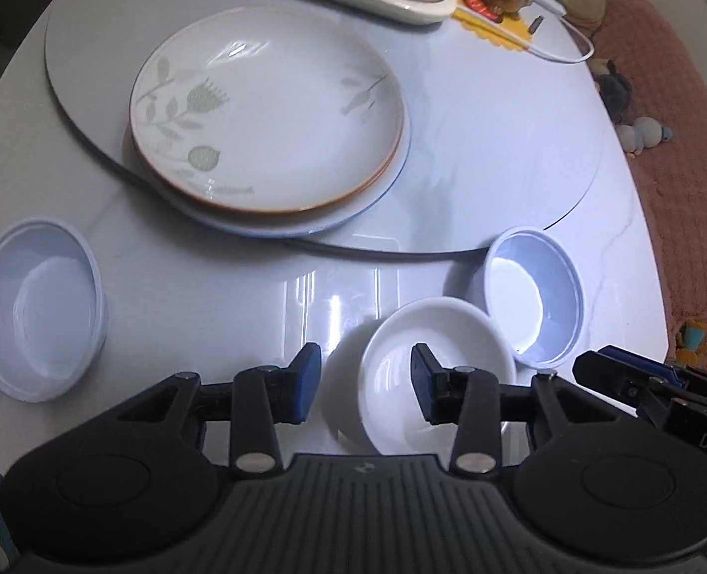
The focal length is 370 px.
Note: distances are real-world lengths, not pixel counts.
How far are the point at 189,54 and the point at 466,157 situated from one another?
245 millimetres

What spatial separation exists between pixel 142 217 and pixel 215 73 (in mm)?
117

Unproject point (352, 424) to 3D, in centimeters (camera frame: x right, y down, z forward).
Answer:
(-0.1, 9.5, 24.9)

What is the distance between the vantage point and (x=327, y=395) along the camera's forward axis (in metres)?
0.25

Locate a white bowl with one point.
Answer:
[396,376]

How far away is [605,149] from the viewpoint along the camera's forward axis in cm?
43.0

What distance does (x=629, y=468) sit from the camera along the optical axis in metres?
0.05

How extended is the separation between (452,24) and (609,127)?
1.011ft

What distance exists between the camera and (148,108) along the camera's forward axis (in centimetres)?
19.3

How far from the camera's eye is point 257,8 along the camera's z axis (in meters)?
0.22

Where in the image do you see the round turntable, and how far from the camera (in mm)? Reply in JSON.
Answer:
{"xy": [492, 141], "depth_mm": 327}

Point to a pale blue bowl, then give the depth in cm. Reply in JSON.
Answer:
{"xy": [532, 295], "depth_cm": 32.3}

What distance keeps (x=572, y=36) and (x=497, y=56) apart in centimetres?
31.5

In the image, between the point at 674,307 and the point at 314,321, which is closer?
the point at 314,321

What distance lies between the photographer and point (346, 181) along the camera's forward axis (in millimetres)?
218

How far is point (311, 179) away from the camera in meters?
0.23

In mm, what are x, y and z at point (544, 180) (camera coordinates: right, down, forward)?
(195, -106, 338)

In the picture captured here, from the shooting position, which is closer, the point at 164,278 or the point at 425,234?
the point at 164,278

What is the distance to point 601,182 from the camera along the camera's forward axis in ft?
1.33
